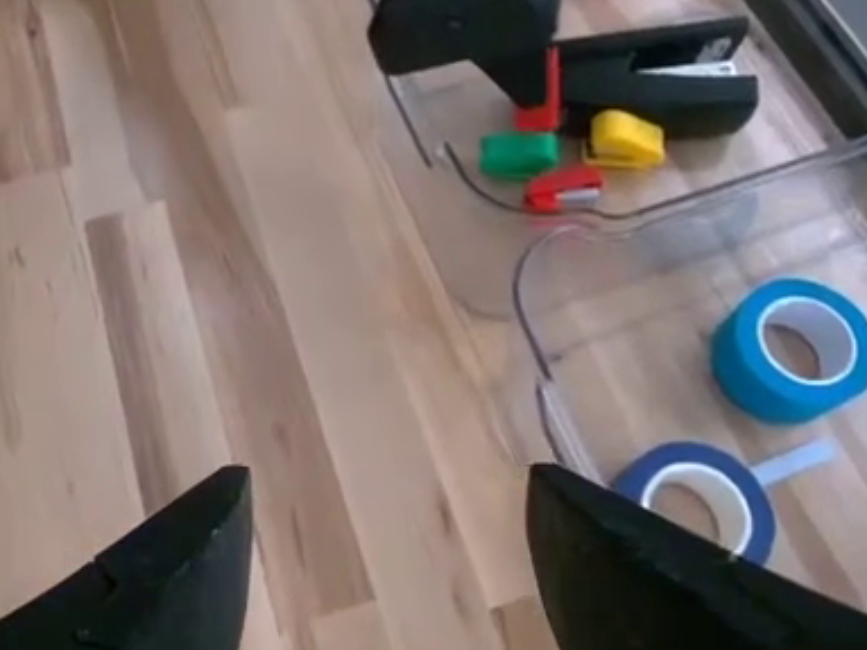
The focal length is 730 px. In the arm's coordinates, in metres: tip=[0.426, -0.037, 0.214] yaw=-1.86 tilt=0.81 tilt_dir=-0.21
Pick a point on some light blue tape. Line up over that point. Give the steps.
Light blue tape: at (797, 306)
Where the gripper would land: (399, 635)
Offset right in the picture ≈ 0.186 m
Offset up in the picture ≈ 0.137 m
Picture right, in the arm's axes = (cos(yaw), sin(yaw)) = (cos(-1.86), sin(-1.86)) = (-0.285, -0.958)
Picture up, in the arm's axes = (-sin(yaw), cos(yaw)) = (0.958, -0.285)
Move = offset right × picture right + offset up × picture up = 0.186 × (-0.285, -0.958) + 0.137 × (0.958, -0.285) = (0.078, -0.217) m
New position = tip + move = (0.426, -0.037) + (0.078, -0.217) = (0.504, -0.254) m
Distance to move = √(0.078² + (-0.217)²) = 0.231 m
Lined up before moving (within 0.02 m)? 0.231 ≥ 0.02, so no
